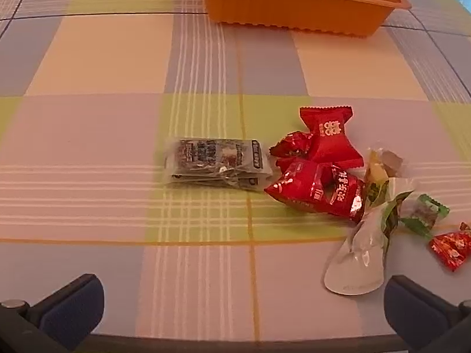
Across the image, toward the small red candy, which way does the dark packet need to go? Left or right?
Right.
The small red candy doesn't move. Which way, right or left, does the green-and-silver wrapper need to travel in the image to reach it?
Right.
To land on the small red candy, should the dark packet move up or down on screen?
Down.
